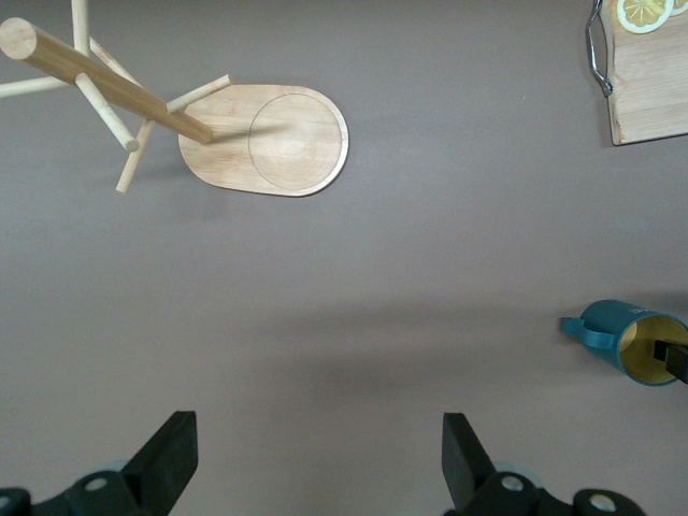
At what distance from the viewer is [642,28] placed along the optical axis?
1.550ft

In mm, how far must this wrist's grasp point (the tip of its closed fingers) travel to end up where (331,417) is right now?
429

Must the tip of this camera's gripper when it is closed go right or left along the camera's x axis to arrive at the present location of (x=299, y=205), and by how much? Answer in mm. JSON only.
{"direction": "left", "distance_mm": 52}

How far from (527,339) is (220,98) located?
1.641 feet

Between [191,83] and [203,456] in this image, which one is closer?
[191,83]

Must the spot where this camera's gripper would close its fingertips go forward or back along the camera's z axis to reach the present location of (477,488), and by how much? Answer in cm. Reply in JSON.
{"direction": "back", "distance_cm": 5.3}

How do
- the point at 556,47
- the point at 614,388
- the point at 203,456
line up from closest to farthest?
the point at 556,47
the point at 614,388
the point at 203,456

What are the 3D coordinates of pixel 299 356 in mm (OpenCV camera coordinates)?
(-64, 126, 560)

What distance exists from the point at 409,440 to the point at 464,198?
0.331 metres

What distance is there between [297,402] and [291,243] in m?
0.217

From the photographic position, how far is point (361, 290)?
54.6 centimetres

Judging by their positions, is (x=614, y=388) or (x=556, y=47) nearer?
(x=556, y=47)

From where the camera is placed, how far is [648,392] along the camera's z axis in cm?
53.7

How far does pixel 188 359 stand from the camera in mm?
570

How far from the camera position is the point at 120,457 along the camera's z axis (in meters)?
0.592

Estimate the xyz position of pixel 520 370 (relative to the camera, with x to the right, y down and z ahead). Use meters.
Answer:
(0.227, 0.141, 0.544)

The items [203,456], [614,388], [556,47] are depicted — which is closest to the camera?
[556,47]

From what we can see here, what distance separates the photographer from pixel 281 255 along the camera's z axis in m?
0.548

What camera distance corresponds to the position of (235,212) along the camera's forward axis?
21.52 inches

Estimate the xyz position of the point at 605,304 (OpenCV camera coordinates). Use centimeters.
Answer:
(31.9, 5.2, 51.0)

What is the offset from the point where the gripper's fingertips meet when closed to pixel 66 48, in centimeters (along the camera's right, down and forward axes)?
(-17.8, -20.5, 11.2)

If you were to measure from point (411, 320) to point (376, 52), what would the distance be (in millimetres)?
342

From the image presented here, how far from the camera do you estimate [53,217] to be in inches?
22.13

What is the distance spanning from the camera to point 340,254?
0.543m

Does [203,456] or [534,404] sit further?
[203,456]

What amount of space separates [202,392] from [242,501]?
0.168 m

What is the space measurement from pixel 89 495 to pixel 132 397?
55.4cm
